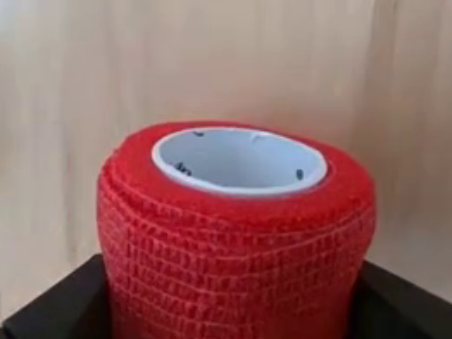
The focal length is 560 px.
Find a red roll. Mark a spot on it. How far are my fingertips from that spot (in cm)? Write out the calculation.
Where the fingertips would meet: at (232, 282), depth ≈ 10.9 cm
Red roll: at (237, 291), depth ≈ 8.0 cm
Forward = object depth - fingertip depth = 8.0 - 10.9 = -2.9 cm
Right of the fingertips ≈ -0.2 cm
Down from the fingertips ≈ -0.4 cm
Straight-line distance = sqrt(forward^2 + right^2 + down^2) = sqrt((-2.9)^2 + (-0.2)^2 + (-0.4)^2) = 2.9 cm
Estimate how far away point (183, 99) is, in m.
0.126
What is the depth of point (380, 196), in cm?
11.9
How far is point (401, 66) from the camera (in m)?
0.109
